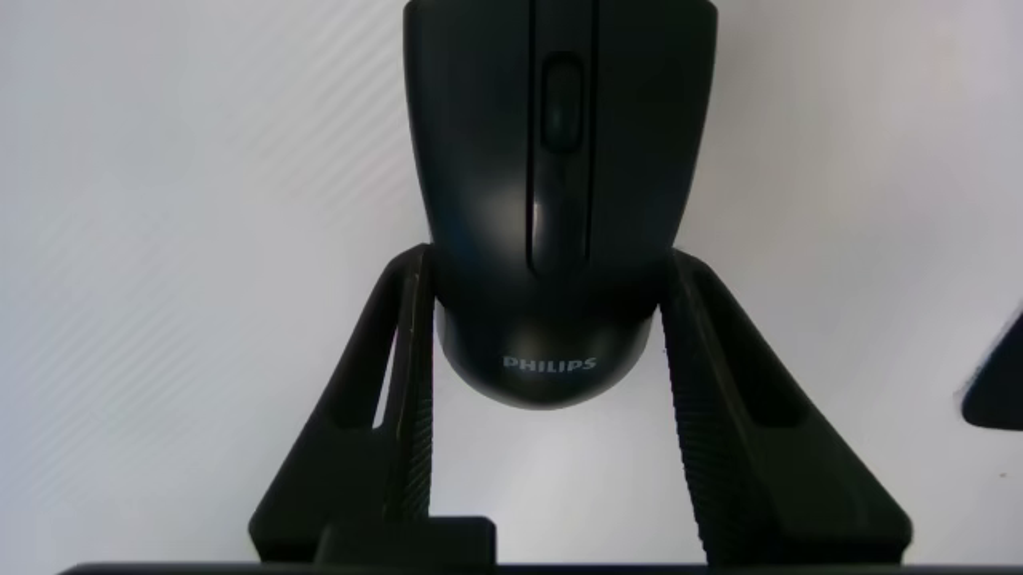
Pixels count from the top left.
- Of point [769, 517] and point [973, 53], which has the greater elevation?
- Point [769, 517]
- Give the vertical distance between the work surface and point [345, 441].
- Approx. 109mm
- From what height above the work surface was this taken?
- Approx. 164mm
